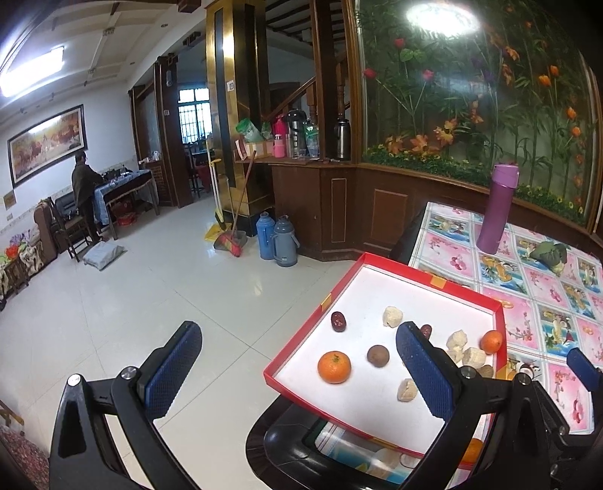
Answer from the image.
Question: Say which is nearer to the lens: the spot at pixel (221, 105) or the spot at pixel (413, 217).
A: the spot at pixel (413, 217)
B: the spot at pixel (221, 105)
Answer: A: the spot at pixel (413, 217)

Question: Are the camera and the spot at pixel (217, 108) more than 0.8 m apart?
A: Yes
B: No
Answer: A: Yes

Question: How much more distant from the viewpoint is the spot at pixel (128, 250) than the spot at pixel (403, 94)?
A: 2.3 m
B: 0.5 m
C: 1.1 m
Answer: C: 1.1 m

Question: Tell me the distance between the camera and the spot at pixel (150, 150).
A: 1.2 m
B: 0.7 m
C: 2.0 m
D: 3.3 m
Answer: D: 3.3 m

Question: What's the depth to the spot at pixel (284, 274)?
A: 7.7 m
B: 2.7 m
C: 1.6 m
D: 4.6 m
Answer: C: 1.6 m

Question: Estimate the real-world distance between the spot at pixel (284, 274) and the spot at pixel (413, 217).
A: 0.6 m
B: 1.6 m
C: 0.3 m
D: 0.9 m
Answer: D: 0.9 m

